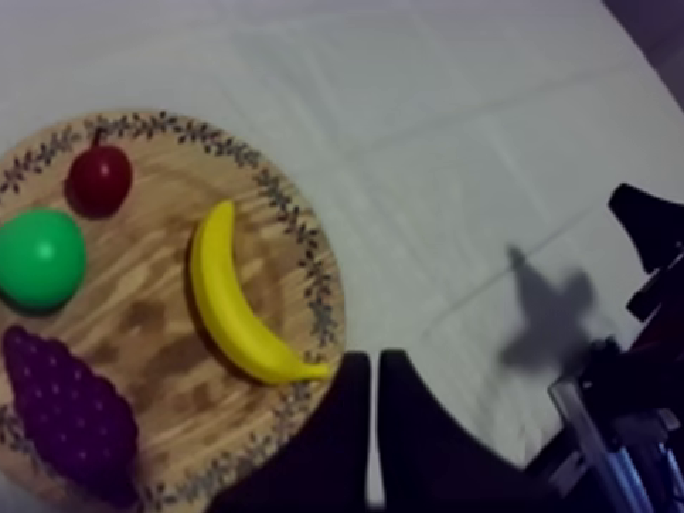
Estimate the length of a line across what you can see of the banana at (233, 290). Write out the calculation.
Real size ≈ 13.5 cm
Endpoints: (197, 231), (290, 381)
Size in pixels = √((290 - 197)² + (381 - 231)²) = 176 px
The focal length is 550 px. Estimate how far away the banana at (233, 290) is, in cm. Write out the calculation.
Depth = focal length × real size / size in pixels = 550 × 13.5 / 176 = 42.2 cm
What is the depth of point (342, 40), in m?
0.60
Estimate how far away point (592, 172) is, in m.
0.71
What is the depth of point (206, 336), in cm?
40.9
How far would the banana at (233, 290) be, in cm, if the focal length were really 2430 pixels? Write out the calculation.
Depth = focal length × real size / size in pixels = 2430 × 13.5 / 176 = 186.4 cm
